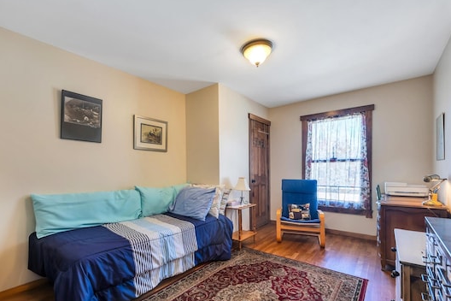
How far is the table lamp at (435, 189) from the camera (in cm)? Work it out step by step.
Edges: (435, 174), (435, 205)
Actual size ≈ 34.3 cm
Size in the image = 205 - 174 = 31 px
Focal length ≈ 220 px
Depth = focal length * actual size / size in the image = 220 * 34.3 / 31 = 243.4 cm
